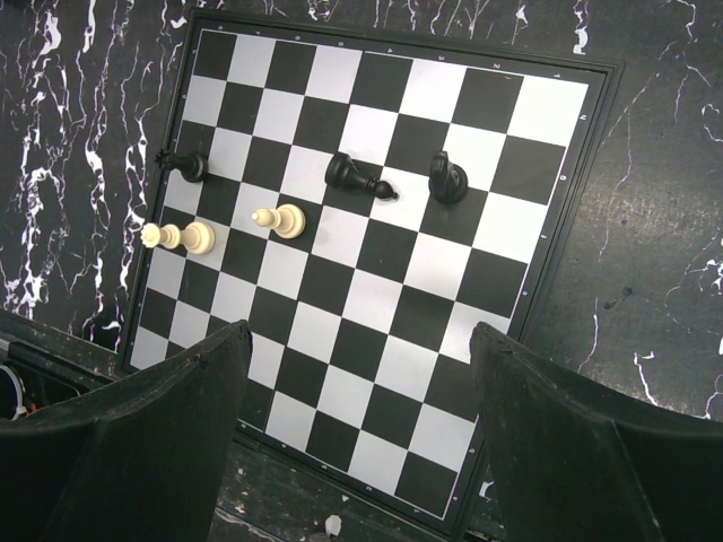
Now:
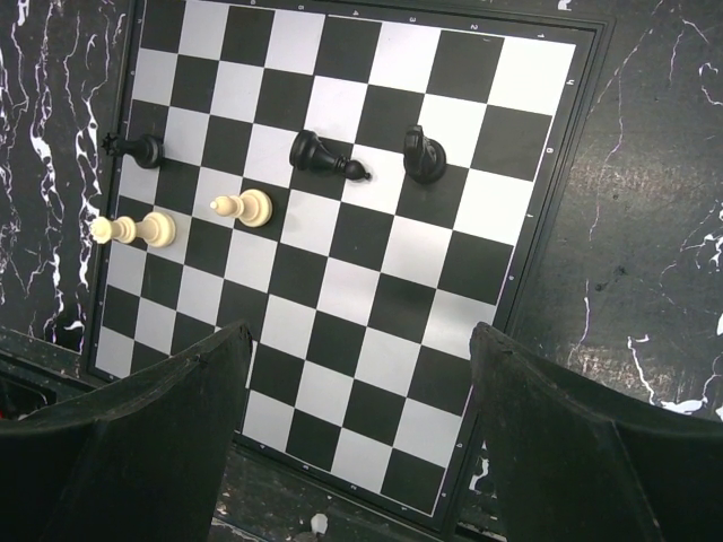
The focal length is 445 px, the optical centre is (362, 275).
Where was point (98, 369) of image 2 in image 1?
[133, 367]
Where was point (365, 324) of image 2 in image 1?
[387, 332]
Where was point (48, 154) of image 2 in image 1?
[99, 166]
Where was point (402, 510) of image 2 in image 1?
[415, 513]
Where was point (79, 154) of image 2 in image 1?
[128, 167]
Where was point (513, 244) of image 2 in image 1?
[527, 262]
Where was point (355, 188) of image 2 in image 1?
[383, 206]
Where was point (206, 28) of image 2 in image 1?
[253, 60]
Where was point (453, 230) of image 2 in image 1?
[472, 248]
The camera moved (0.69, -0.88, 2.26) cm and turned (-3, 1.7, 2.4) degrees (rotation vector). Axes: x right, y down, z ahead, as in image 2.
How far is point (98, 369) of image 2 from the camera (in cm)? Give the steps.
Same point in image 1: (133, 367)
Lens distortion: small
Corrected for the turn = (133, 367) rotated by (3, -1.7, -2.4) degrees = (122, 354)
Shift in x = 122 - 98 = 24 px
Pixels from centre = 122 - 362 = -240 px
Depth = (focal length × move right - pixels from centre × move ahead) / shift = (445 × 0.69 - (-240) × 2.26) / 24 = (307.05 - (-542.4)) / 24 = 849.45 / 24 = 35.4 cm
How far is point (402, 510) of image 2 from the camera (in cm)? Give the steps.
Same point in image 1: (415, 513)
Lens distortion: small
Corrected for the turn = (415, 513) rotated by (3, -1.7, -2.4) degrees = (410, 481)
Shift in y = 481 - 510 = -29 px
Pixels from centre = 481 - 275 = 206 px
Depth = (focal length × move down - pixels from centre × move ahead) / shift = (445 × (-0.88) - 206 × 2.26) / (-29) = (-391.6 - 465.56) / (-29) = -857.16 / (-29) = 29.6 cm
